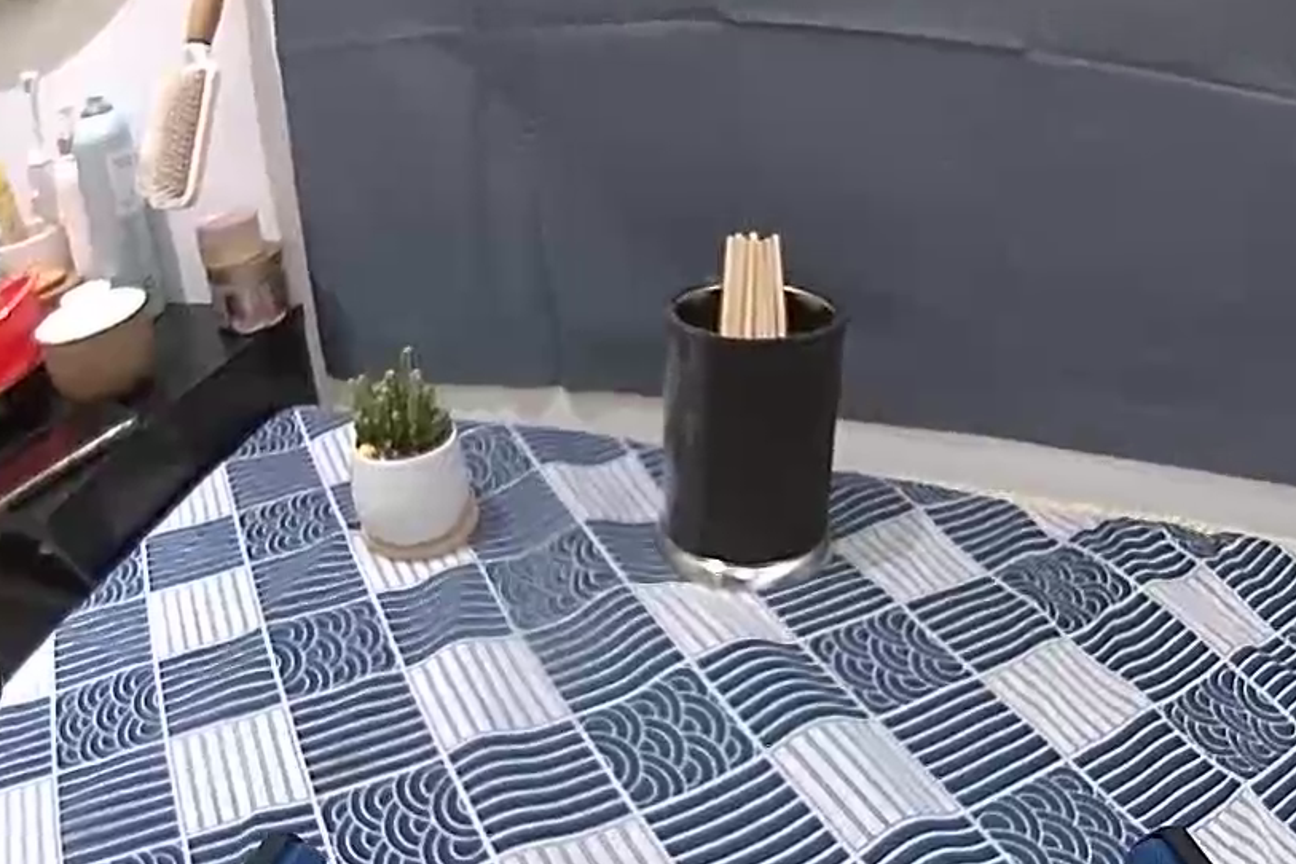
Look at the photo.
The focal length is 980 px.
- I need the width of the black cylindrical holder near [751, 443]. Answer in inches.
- Something like 4.0 in.
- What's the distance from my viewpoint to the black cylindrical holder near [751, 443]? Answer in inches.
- The black cylindrical holder near [751, 443] sits about 22.2 in away.
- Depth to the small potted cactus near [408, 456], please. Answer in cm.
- Close to 60.8 cm.
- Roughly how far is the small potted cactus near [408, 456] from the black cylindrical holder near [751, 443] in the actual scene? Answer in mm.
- About 222 mm, straight-line.
